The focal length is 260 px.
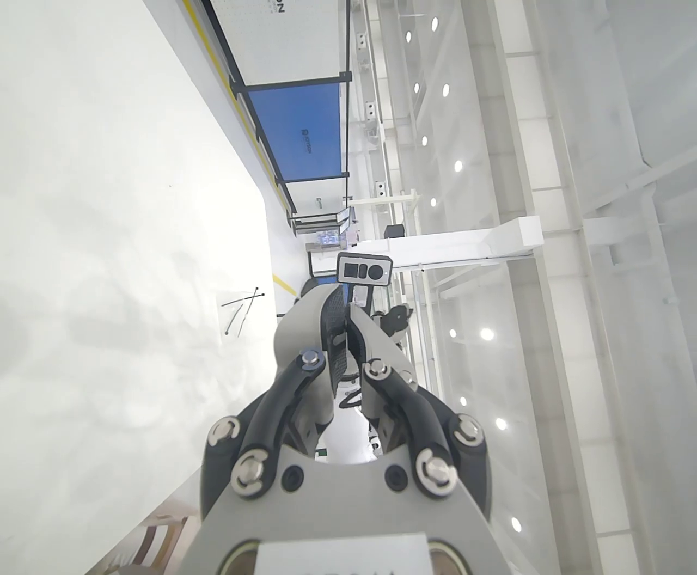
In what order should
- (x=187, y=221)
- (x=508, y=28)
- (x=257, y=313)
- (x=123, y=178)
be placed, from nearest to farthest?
(x=123, y=178)
(x=187, y=221)
(x=257, y=313)
(x=508, y=28)

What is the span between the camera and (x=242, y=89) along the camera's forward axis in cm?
196.2

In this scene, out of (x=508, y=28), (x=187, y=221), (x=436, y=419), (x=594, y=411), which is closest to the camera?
(x=436, y=419)

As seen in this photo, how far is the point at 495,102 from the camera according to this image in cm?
294.6

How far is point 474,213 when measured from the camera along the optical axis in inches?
134.75

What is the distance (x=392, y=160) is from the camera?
4754mm

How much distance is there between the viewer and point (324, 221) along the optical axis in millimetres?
4069

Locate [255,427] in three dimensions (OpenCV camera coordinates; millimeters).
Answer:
(-25, 36, 70)

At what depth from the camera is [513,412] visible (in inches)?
127.74

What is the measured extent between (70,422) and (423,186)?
5.196 meters

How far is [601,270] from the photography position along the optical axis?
7.537 ft

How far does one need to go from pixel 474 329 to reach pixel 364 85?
447.9 centimetres

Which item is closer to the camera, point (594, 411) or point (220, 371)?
point (220, 371)

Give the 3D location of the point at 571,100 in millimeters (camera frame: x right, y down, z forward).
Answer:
(2249, -2001, 2307)

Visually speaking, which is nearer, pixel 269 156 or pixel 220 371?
pixel 220 371

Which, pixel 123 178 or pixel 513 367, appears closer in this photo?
pixel 123 178

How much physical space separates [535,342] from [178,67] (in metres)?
3.702

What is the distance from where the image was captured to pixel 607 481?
221.3 cm

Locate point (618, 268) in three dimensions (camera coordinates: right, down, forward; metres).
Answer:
(2.499, -0.318, 2.154)

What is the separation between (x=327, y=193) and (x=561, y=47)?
294.1 cm

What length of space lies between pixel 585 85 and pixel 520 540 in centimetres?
542.0

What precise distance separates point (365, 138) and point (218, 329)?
4991 mm

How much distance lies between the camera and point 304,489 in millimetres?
59
